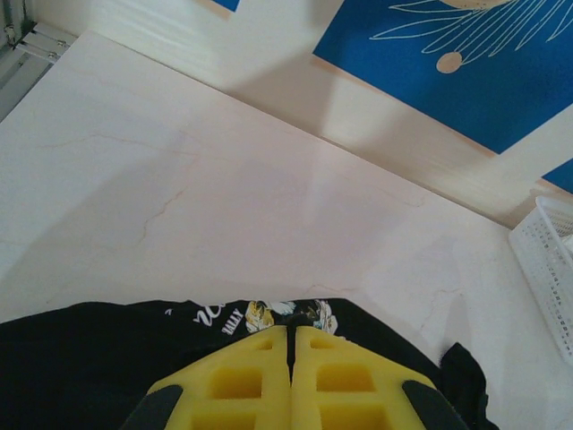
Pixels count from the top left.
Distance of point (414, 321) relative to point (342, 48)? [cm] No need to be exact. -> 42 centimetres
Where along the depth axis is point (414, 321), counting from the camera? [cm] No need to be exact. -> 52 centimetres
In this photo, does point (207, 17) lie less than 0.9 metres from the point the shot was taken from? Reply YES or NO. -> YES
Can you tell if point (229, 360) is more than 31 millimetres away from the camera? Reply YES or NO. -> YES
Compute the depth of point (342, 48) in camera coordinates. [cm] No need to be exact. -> 52 centimetres
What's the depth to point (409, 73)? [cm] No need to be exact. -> 54 centimetres
